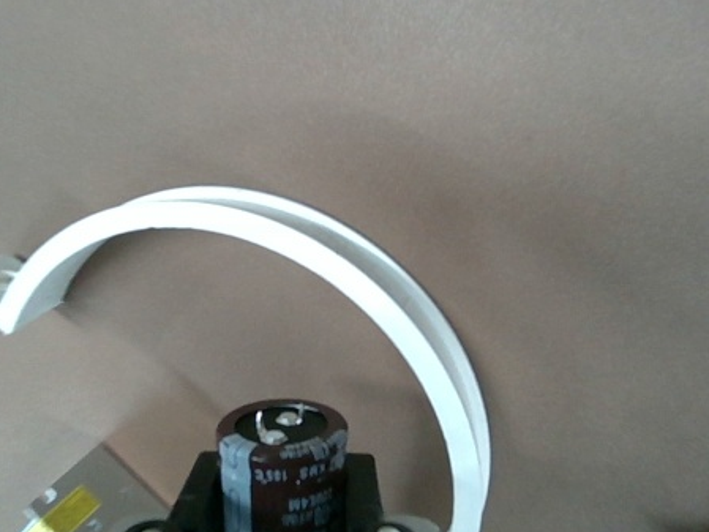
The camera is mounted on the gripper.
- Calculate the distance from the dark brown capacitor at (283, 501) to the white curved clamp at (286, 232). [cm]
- 6.2cm
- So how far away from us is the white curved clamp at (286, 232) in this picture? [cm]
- 15.0cm
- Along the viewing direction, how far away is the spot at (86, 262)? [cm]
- 19.9cm
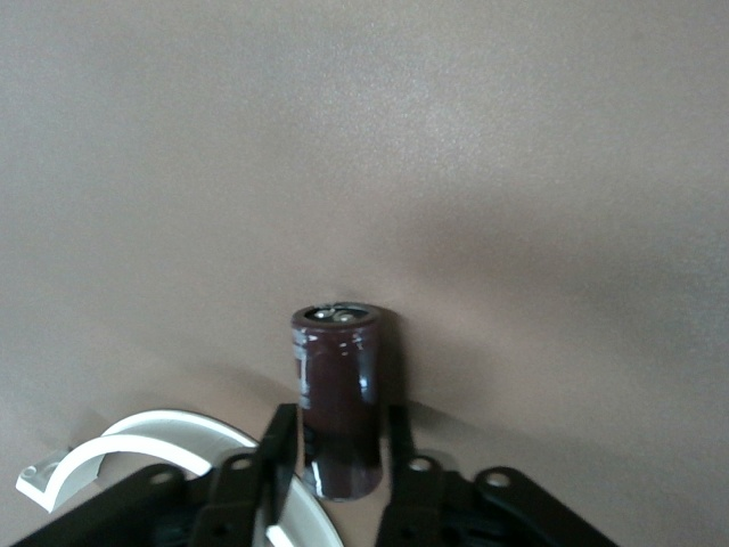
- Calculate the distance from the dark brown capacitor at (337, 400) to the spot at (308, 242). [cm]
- 5.7cm
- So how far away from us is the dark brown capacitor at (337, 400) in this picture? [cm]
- 13.9cm
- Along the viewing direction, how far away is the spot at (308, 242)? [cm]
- 16.1cm
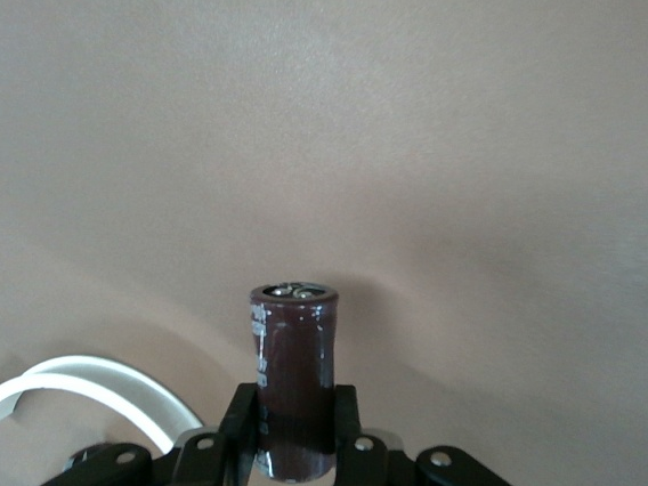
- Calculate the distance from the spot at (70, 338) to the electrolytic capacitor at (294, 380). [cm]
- 16.6cm
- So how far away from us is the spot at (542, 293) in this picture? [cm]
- 17.5cm
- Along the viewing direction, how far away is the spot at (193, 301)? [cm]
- 21.6cm
